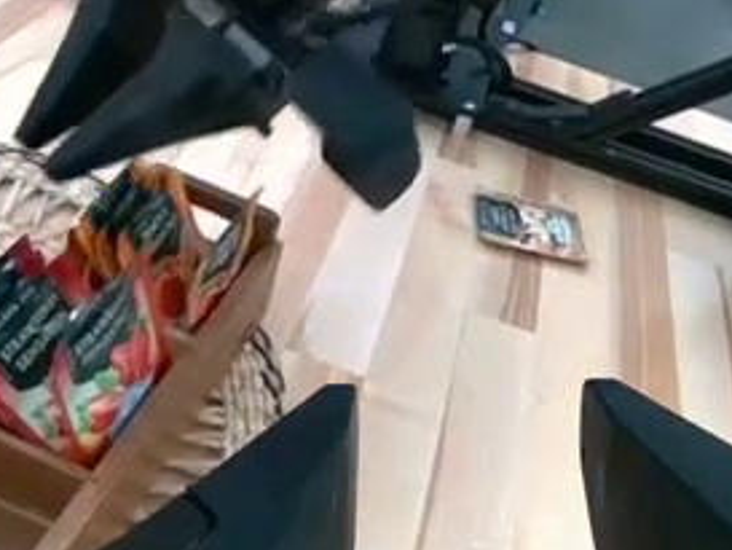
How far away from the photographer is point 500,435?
1.446 ft

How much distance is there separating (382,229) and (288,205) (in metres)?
0.060

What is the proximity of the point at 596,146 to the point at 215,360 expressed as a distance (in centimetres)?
40.6

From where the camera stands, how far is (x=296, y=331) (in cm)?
46.0

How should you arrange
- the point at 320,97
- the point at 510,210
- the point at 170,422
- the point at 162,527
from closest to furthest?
the point at 162,527 → the point at 320,97 → the point at 170,422 → the point at 510,210

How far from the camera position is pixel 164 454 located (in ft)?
1.207

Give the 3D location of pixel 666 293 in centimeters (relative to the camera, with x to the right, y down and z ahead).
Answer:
(20.1, 1.2, 57.5)

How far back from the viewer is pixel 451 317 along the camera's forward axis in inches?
19.65

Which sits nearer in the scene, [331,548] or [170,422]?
[331,548]

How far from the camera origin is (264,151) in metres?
0.580

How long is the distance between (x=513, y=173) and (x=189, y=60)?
0.394 m

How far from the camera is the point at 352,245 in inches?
20.82

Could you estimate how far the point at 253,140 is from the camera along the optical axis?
0.586 metres

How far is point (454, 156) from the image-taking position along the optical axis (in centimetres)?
64.0

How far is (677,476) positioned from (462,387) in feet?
1.265

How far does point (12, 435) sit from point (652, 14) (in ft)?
11.775

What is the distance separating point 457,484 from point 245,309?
129 mm

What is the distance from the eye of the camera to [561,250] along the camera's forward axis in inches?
22.62

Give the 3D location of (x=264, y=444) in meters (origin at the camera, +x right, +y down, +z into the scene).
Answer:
(-0.010, 0.017, 0.087)

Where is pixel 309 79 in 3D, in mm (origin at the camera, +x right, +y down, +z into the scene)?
(-17, -61, 272)

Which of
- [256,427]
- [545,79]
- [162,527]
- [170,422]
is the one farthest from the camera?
[545,79]

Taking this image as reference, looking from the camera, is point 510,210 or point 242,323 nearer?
point 242,323

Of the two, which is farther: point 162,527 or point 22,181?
point 22,181
